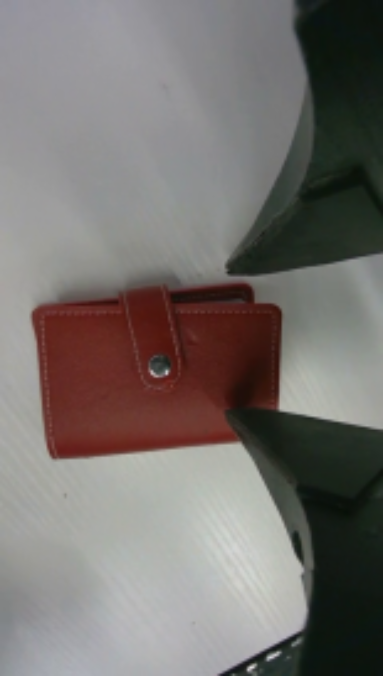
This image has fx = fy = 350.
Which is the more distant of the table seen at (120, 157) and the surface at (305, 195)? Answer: the table seen at (120, 157)
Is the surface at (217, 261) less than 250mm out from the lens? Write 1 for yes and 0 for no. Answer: 1
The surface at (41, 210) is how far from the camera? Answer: 149mm
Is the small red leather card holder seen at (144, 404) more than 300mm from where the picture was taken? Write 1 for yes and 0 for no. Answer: 0
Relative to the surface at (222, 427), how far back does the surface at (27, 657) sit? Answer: 56mm
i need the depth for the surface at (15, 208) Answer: 148mm
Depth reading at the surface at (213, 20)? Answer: 138mm
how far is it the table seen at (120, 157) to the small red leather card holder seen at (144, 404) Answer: 107mm
